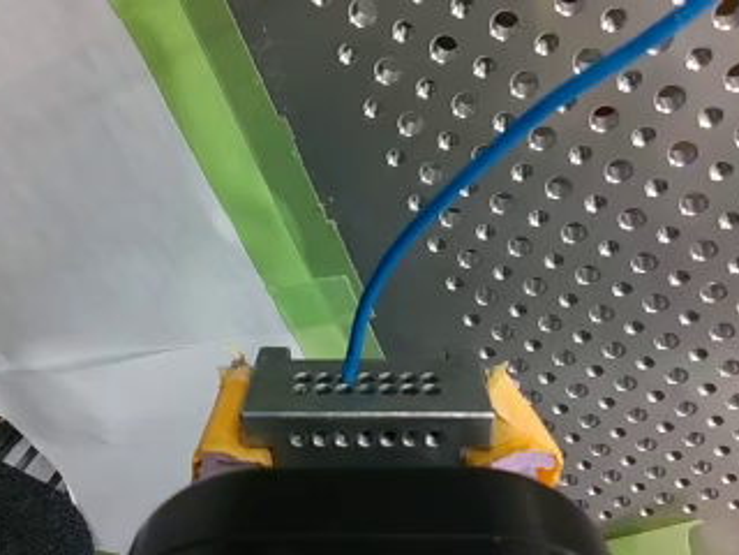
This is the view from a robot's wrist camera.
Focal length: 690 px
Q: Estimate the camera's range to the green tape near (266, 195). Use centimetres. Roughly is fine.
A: I'd estimate 28 cm.
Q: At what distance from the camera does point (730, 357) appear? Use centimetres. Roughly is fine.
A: Around 28 cm.
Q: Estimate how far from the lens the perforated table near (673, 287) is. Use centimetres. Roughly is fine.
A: Its depth is about 26 cm.
